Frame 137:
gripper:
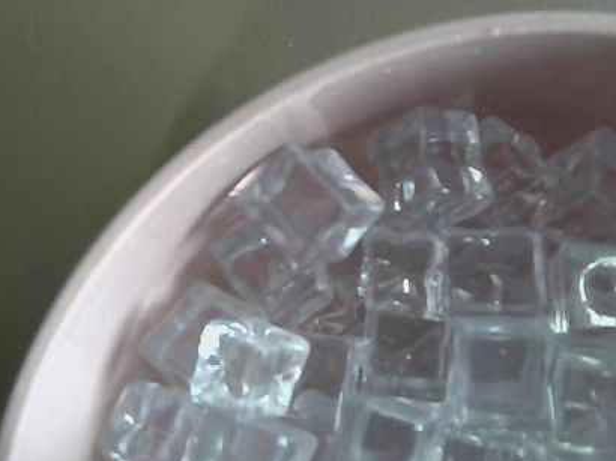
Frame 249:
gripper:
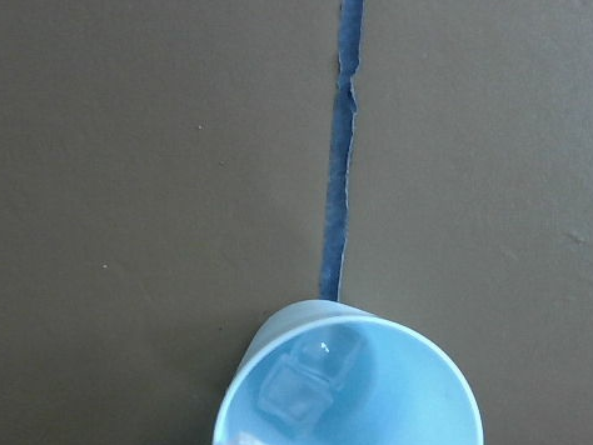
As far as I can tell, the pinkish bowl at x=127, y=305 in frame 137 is 152 mm from the camera.
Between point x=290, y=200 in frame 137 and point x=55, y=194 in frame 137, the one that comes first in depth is point x=290, y=200 in frame 137.
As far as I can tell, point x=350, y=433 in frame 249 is 235 mm from the camera.
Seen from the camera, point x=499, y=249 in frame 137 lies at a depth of 165 mm.
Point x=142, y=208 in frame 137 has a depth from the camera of 115 mm.
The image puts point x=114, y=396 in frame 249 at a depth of 240 mm.
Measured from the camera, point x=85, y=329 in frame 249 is 237 mm away.
